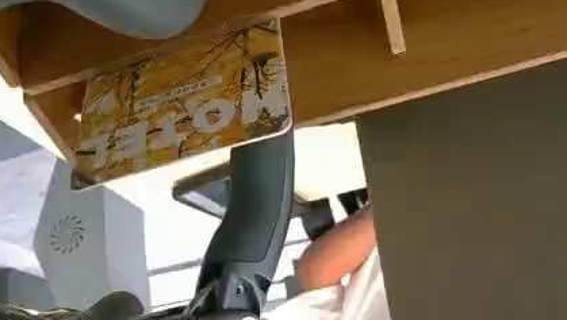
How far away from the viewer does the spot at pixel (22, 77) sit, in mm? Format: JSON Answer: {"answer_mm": 157}
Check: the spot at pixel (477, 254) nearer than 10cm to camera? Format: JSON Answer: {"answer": false}
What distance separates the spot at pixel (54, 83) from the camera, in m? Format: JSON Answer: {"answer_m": 0.156}
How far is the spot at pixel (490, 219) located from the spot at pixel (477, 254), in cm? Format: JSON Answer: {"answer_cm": 1.9}
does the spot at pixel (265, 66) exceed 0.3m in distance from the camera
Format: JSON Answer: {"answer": false}
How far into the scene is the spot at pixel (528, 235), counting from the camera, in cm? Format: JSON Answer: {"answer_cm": 24.7}
